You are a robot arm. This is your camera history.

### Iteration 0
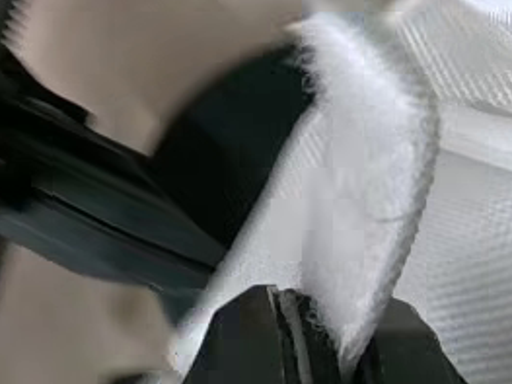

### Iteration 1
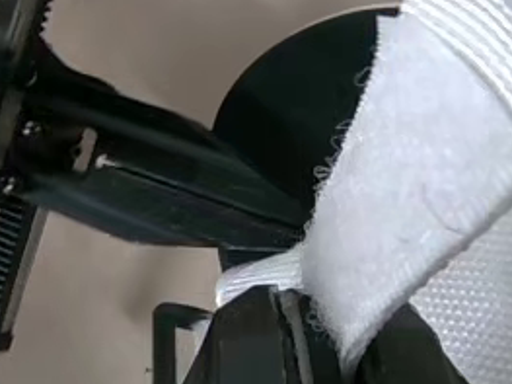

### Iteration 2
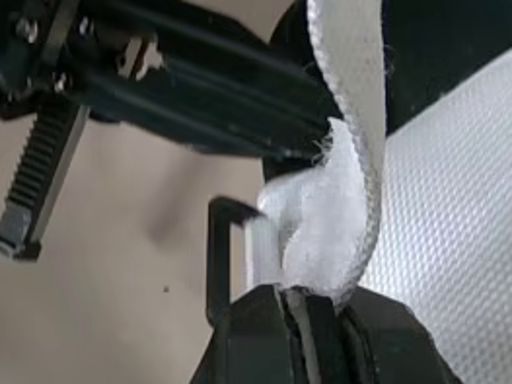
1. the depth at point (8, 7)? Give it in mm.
163
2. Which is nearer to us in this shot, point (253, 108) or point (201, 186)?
point (253, 108)
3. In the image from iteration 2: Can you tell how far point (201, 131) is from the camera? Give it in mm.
168
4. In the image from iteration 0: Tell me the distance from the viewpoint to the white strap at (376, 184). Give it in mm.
73
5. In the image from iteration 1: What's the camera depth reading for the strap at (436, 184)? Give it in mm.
67
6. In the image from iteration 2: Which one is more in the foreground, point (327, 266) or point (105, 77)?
point (327, 266)
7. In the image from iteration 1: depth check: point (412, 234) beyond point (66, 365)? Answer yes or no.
No.
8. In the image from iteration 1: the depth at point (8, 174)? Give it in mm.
172
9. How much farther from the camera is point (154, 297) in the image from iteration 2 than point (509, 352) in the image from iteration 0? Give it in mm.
124
